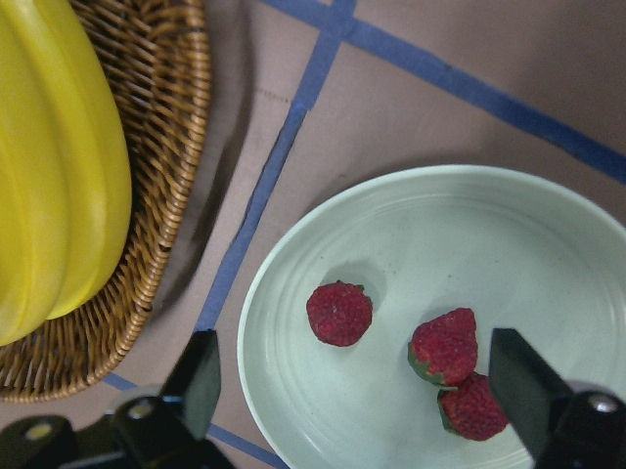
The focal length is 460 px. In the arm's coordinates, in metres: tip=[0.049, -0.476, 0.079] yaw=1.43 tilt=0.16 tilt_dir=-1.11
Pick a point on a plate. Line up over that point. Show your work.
Plate: pixel (503, 243)
Where the gripper would land: (365, 273)
Error right in the image ~ 0.061 m
Error up in the image ~ 0.018 m
Image right, in the arm's axes = (cos(yaw), sin(yaw)) = (cos(1.43), sin(1.43)) = (0.140, 0.990)
Image up, in the arm's axes = (-sin(yaw), cos(yaw)) = (-0.990, 0.140)
Move = error right * image right + error up * image up = 0.061 * (0.140, 0.990) + 0.018 * (-0.990, 0.140) = (-0.009, 0.063) m
Goal = tip + move = (0.049, -0.476) + (-0.009, 0.063) = (0.040, -0.413) m
Length of the move = sqrt((-0.009)**2 + 0.063**2) = 0.064 m
Already lined up (within 0.02 m)? 0.064 >= 0.02, so no
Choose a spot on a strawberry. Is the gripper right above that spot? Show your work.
Strawberry: pixel (339, 308)
Where the gripper would land: (365, 273)
Error right in the image ~ -0.010 m
Error up in the image ~ -0.009 m
Image right, in the arm's axes = (cos(yaw), sin(yaw)) = (cos(1.43), sin(1.43)) = (0.140, 0.990)
Image up, in the arm's axes = (-sin(yaw), cos(yaw)) = (-0.990, 0.140)
Move = error right * image right + error up * image up = -0.010 * (0.140, 0.990) + (-0.009) * (-0.990, 0.140) = (0.008, -0.011) m
Goal = tip + move = (0.049, -0.476) + (0.008, -0.011) = (0.057, -0.487) m
Length of the move = sqrt(0.008**2 + (-0.011)**2) = 0.014 m
Lined up (within 0.02 m)? 0.014 < 0.02, so yes
